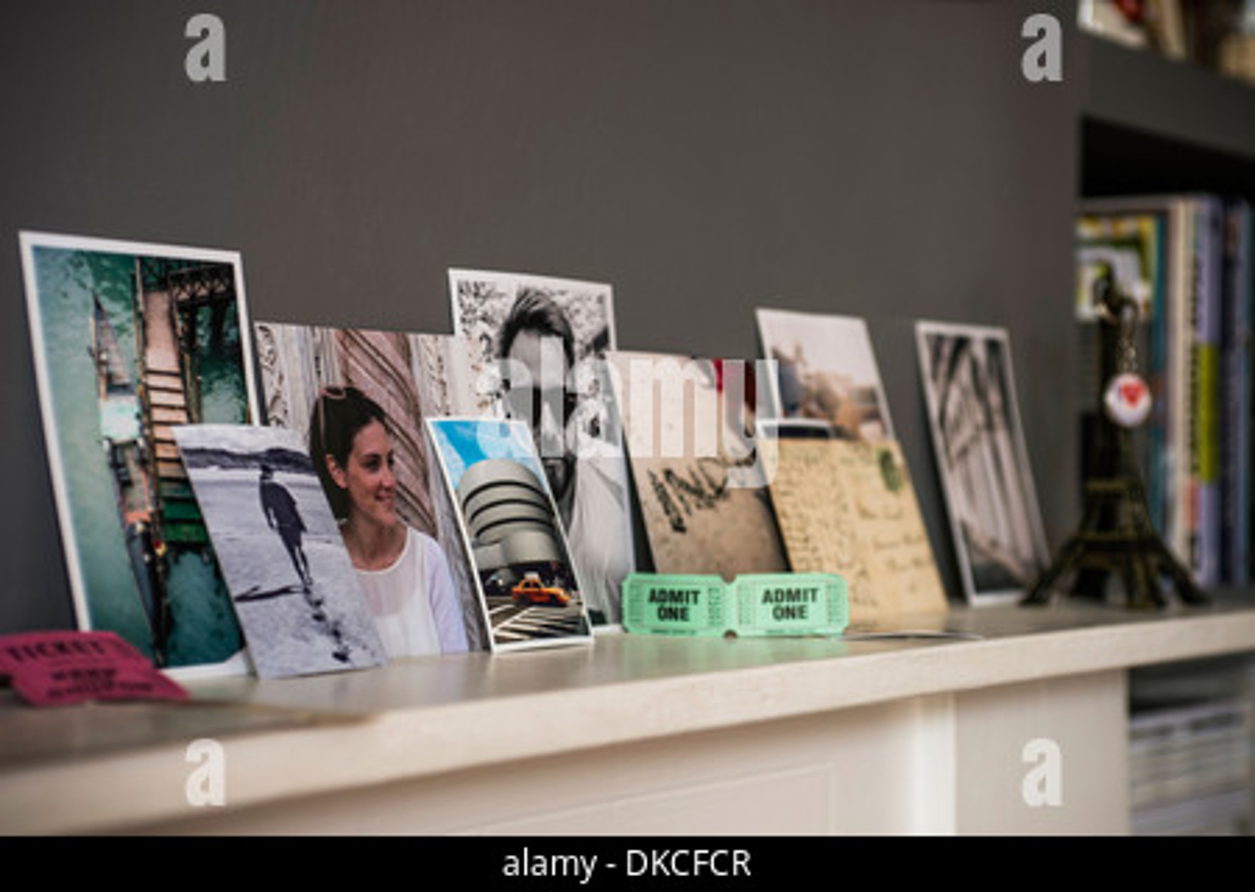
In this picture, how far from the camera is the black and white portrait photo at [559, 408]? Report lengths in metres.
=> 1.116 m
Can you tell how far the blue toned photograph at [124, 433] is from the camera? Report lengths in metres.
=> 0.951 m
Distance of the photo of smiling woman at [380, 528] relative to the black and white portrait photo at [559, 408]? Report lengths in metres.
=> 0.134 m
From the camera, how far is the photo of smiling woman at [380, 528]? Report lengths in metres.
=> 1.016 m
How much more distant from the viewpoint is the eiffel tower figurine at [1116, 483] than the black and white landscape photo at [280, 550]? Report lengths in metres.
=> 0.352 m
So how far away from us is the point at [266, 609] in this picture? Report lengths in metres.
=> 0.944 m
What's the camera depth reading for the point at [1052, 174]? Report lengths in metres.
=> 1.452 m
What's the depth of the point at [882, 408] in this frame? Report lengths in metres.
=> 1.291 m
